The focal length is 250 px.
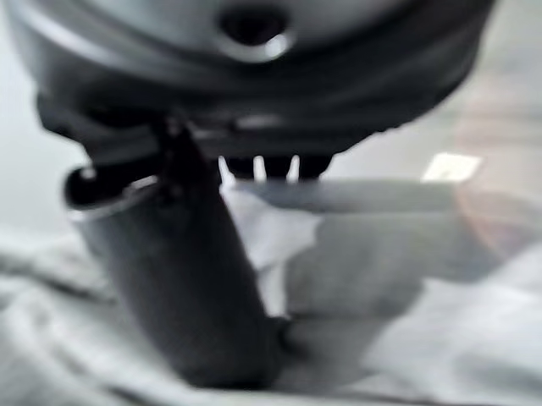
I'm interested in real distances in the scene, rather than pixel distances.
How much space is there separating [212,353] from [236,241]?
0.115 ft

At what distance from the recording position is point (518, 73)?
0.483 m

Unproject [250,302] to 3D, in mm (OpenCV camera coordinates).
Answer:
(-7, 30, 83)

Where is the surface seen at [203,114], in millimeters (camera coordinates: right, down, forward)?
(-16, -24, 62)

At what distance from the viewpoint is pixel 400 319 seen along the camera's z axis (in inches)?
4.15

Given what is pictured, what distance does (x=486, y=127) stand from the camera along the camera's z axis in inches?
21.46

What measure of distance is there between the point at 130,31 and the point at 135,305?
0.219ft

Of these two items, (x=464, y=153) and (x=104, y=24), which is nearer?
(x=104, y=24)

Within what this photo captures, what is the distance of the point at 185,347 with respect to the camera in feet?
0.254

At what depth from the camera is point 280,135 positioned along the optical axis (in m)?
0.089

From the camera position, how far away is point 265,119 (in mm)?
64

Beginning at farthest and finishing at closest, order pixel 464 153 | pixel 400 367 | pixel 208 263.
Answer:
1. pixel 464 153
2. pixel 400 367
3. pixel 208 263

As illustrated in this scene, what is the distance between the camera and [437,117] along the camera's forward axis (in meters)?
0.539

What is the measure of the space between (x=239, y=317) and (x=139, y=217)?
43 mm

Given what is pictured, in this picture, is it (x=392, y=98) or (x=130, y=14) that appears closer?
(x=130, y=14)

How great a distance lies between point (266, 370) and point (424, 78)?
10.5 centimetres

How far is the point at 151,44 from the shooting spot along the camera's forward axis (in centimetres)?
5.4

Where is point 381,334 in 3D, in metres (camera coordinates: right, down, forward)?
(0.043, 0.048, 0.099)

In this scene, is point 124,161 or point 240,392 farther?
point 240,392

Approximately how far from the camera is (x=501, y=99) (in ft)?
1.681

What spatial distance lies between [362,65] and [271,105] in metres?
0.023

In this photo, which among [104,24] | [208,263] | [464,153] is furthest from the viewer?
[464,153]

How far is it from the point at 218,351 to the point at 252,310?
0.015 m
